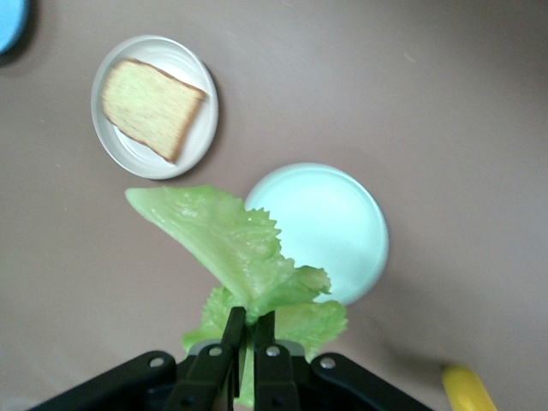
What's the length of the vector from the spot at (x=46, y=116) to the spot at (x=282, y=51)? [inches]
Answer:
16
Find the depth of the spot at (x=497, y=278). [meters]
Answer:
0.43
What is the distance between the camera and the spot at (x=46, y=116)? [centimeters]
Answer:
55
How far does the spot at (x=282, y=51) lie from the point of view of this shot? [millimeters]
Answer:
450
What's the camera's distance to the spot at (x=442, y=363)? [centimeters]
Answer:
46
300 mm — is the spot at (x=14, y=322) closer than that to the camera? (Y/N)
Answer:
N
